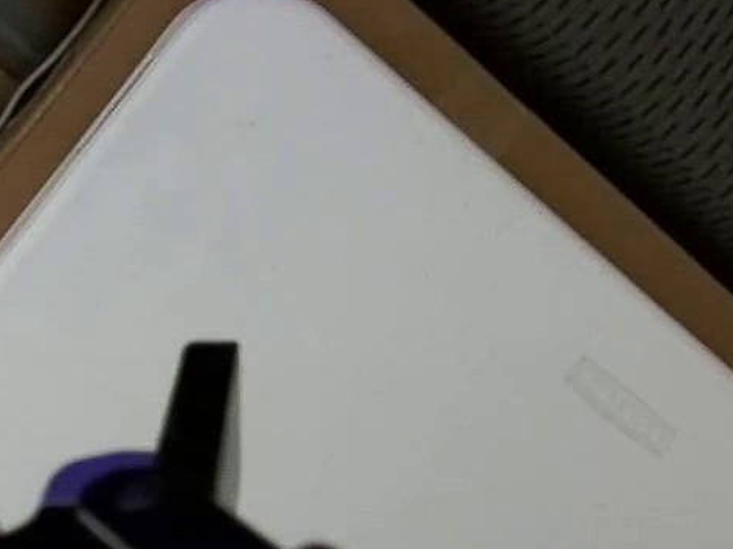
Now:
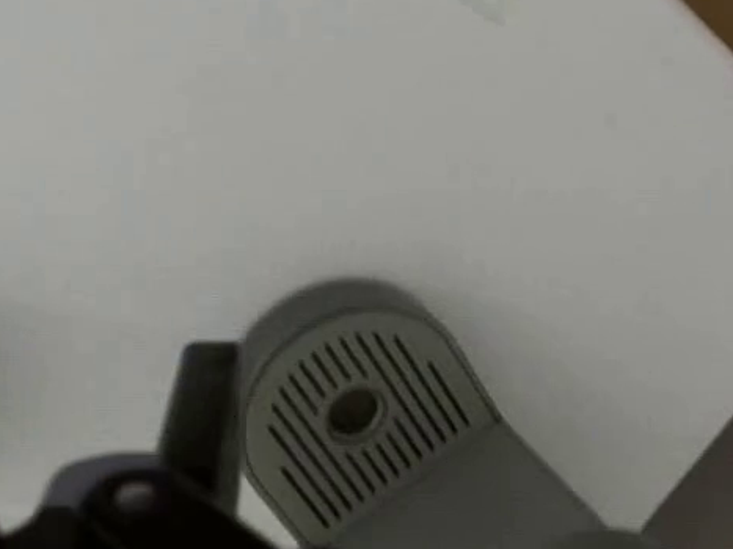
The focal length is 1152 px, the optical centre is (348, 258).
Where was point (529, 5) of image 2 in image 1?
[681, 438]
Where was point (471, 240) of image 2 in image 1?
out of view
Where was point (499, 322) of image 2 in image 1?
out of view
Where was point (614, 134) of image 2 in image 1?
out of view
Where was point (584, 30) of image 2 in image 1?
[724, 455]
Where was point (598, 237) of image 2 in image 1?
out of view
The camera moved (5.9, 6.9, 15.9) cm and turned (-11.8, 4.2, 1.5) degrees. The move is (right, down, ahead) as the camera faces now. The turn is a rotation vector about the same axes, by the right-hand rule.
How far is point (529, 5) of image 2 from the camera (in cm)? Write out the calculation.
In image 1: (681, 438)
Lens distortion: small
With the camera's turn undone = (681, 438) rotated by (11.8, -4.2, -1.5) degrees = (590, 191)
Shift in y = 191 - 5 = 186 px
Pixels from centre = 191 - 258 = -67 px
Depth = (focal length · move down - pixels from centre · move ahead) / shift = (1152 · 6.9 - (-67) · 15.9) / 186 = (7948.8 - (-1065.3)) / 186 = 9014.1 / 186 = 48.5 cm
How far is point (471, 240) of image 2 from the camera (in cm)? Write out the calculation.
In image 1: out of view, so can't triangulate
Depth by eye ≈ 51.5 cm
